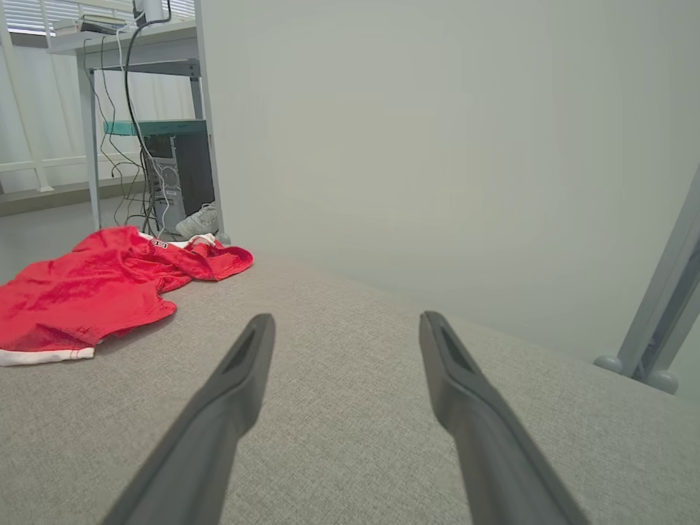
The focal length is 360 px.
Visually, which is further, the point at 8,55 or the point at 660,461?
the point at 8,55

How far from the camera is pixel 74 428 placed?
22.3cm

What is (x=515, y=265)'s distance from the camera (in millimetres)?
610

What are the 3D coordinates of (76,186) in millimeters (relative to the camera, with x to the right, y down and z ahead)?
(-1550, -432, 2023)

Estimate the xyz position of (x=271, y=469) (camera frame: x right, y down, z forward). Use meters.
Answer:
(-0.045, 0.120, 0.199)

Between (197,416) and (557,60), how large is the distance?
2.029 feet

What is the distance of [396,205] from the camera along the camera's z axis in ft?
2.32

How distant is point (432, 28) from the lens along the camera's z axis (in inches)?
23.07

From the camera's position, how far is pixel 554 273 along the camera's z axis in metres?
0.58

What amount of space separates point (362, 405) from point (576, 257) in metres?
0.47

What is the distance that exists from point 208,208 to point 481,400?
1585mm

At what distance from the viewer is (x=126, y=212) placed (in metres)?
2.14

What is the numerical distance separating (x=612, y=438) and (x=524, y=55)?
0.51 meters

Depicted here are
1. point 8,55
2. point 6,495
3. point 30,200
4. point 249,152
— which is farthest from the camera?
point 30,200

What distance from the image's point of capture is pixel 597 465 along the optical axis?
214 mm

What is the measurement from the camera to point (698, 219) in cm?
46.8

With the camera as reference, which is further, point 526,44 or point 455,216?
point 455,216

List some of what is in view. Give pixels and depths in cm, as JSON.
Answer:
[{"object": "garment", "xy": [87, 291], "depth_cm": 37.9}]
